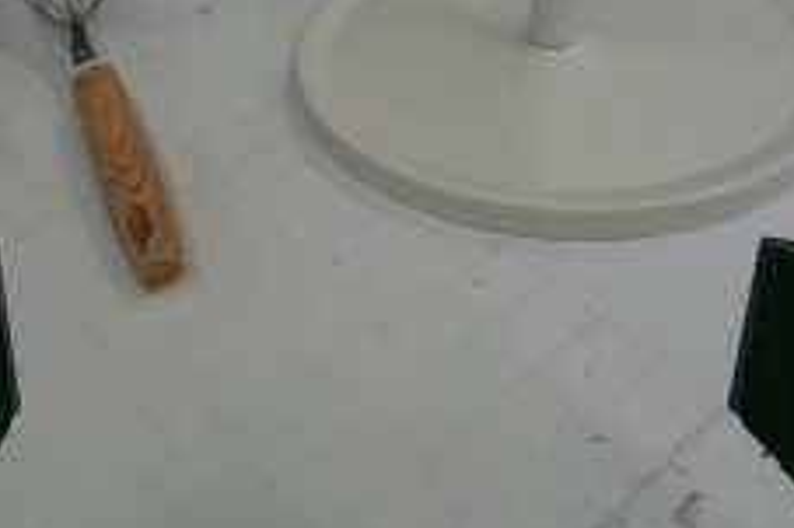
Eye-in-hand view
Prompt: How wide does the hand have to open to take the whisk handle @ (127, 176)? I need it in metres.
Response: I'd put it at 0.021 metres.

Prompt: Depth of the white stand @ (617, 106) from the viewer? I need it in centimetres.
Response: I'd estimate 26.7 centimetres.

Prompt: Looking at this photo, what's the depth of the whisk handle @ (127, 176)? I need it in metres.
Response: I'd say 0.263 metres.

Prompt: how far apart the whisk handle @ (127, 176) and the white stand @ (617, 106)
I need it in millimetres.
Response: My estimate is 173 millimetres.

